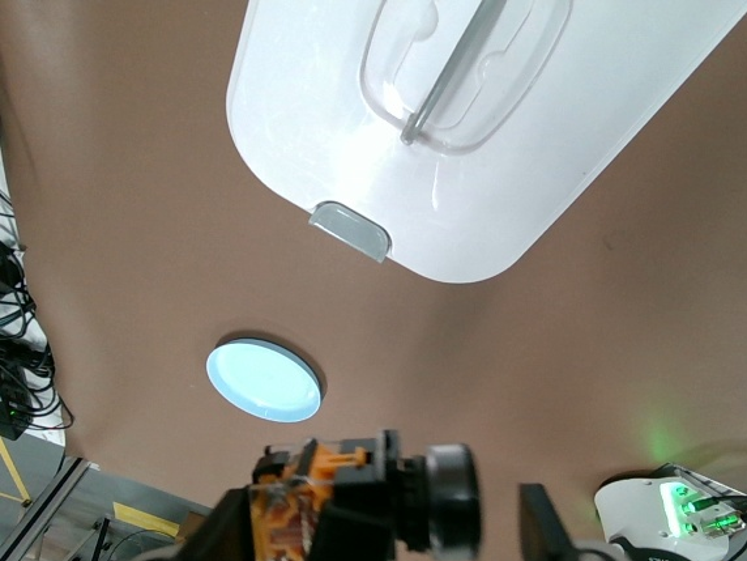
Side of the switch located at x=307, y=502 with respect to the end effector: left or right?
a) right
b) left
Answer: b
